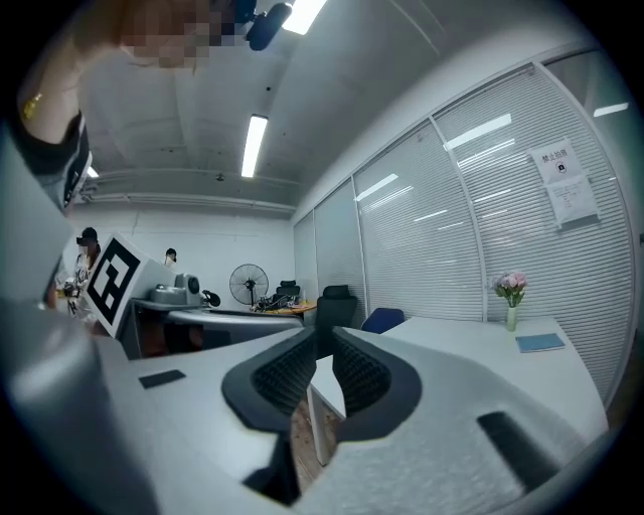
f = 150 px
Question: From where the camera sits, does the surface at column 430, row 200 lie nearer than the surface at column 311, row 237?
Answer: Yep

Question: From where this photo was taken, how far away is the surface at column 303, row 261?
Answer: 10.1 ft

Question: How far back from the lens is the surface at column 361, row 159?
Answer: 5.4 ft

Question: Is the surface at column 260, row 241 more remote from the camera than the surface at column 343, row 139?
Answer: Yep

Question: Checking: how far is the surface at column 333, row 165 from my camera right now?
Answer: 7.2 ft

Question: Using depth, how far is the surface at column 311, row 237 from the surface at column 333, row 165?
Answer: 4.3 ft

